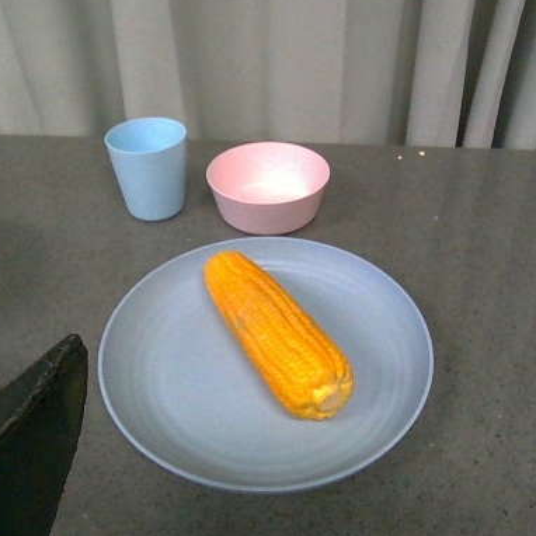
> Range to the corn? [centimetres] A rough figure will do.
36 centimetres
> Looking at the picture, what's the actual width of the corn? [centimetres] A rough figure will do.
5 centimetres
